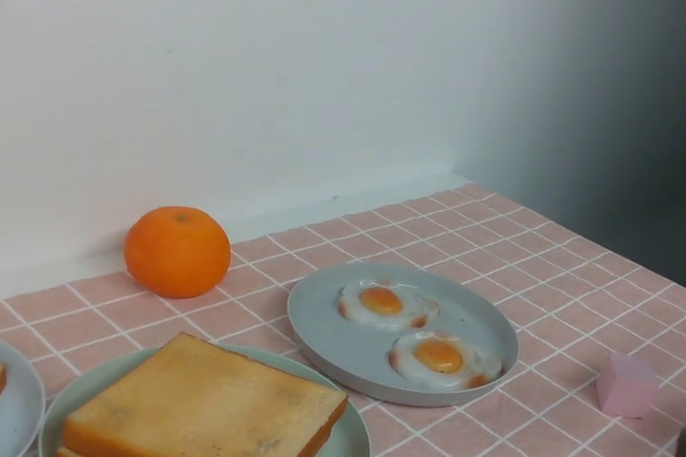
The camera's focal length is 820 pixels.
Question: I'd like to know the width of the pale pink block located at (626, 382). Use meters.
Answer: 0.045 m

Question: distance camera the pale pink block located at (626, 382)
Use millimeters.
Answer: 617 mm

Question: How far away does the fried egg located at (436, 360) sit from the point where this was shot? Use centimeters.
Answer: 61.6 cm

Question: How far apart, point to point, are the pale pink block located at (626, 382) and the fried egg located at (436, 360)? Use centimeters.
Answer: 14.4 cm

